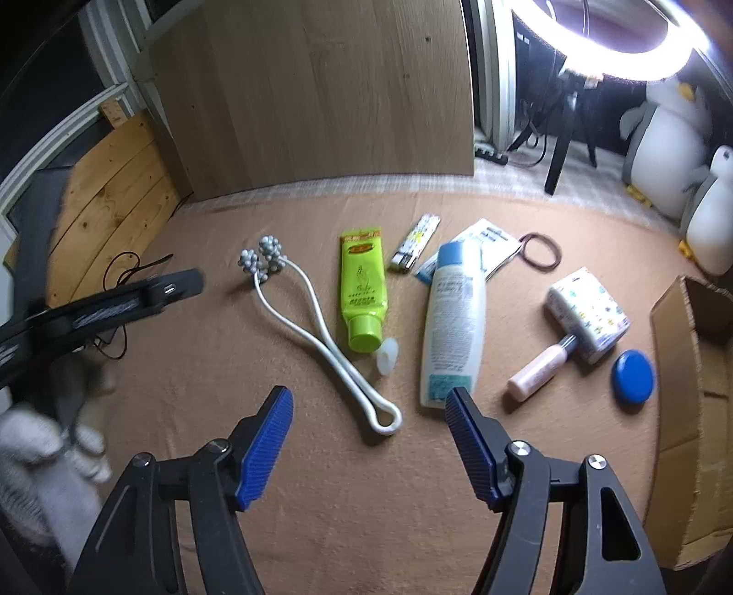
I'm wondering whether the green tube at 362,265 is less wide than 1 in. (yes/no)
no
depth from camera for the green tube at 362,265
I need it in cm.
Approximately 27.7 cm.
